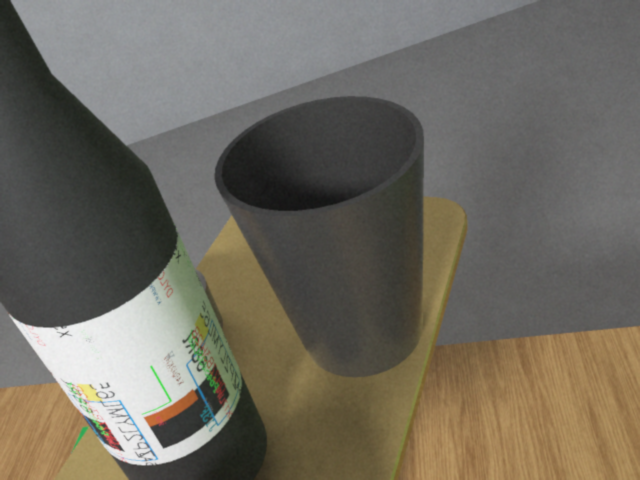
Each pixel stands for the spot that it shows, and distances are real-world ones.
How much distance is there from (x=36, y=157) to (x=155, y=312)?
0.199 feet

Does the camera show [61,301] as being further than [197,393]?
No

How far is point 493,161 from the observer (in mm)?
2114

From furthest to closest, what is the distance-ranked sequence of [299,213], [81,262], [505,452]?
[505,452]
[299,213]
[81,262]

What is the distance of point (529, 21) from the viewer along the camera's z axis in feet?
9.284

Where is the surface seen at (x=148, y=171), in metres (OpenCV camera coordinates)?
(-0.055, -0.022, 0.213)

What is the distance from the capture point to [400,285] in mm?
276

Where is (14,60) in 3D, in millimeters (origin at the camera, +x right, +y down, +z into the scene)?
(-79, -46, 172)

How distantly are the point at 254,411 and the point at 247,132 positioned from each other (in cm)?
11.9

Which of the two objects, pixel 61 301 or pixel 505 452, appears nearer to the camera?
pixel 61 301

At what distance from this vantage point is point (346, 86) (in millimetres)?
2730

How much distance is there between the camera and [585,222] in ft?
5.934

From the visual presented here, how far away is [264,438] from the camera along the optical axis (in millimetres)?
289

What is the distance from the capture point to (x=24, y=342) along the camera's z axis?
1925mm

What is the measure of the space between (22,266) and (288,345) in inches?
6.62

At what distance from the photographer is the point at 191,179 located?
7.961ft

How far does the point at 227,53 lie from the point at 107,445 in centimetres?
256.9

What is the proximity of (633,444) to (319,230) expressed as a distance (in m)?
0.457

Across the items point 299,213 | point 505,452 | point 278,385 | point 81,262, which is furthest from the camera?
point 505,452

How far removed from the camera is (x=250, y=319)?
0.354 metres

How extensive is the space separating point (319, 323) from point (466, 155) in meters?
1.972

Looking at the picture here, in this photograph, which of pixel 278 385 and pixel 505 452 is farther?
pixel 505 452

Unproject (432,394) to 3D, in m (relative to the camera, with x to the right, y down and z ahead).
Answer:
(0.109, 0.150, 0.649)
